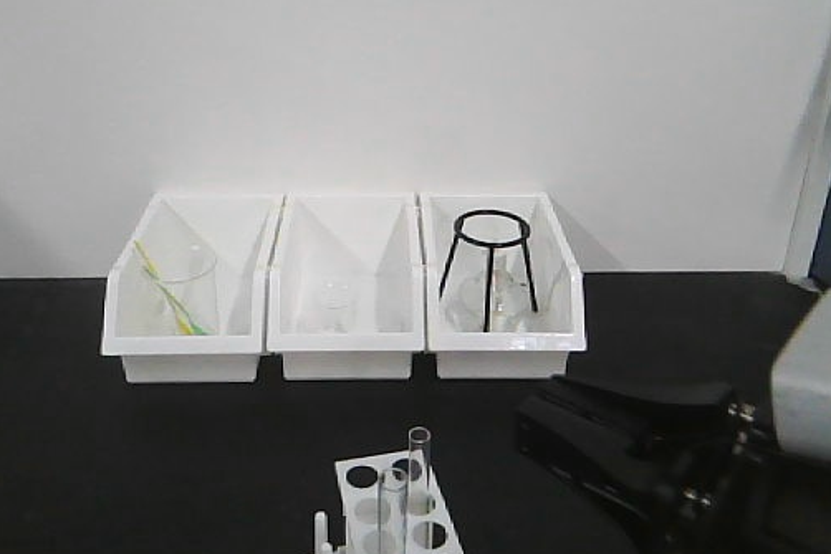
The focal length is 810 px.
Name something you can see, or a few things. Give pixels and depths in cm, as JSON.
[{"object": "black wire tripod stand", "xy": [461, 235], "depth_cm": 98.0}, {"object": "yellow green stirring rod", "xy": [186, 319], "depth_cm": 90.3}, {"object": "clear flask in right bin", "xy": [465, 305], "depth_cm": 94.1}]
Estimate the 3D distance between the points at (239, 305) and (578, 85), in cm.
46.8
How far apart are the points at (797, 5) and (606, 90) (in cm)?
22.2
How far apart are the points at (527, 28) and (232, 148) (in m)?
0.363
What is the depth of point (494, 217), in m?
0.975
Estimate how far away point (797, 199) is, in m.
0.988
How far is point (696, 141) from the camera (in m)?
0.963
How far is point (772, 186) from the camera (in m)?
0.992
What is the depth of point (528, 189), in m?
0.973
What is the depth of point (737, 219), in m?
1.005
